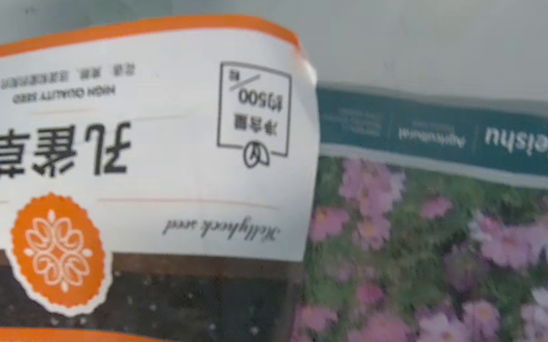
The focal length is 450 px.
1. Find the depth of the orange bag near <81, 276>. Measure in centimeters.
8.7 cm.
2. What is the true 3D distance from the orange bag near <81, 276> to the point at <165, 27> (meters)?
0.051 m.
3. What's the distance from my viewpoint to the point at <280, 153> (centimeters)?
9.6 cm.
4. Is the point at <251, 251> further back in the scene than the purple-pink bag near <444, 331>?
Nope.
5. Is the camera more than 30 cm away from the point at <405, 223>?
Nope.
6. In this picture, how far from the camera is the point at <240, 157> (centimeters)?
9.3 cm.
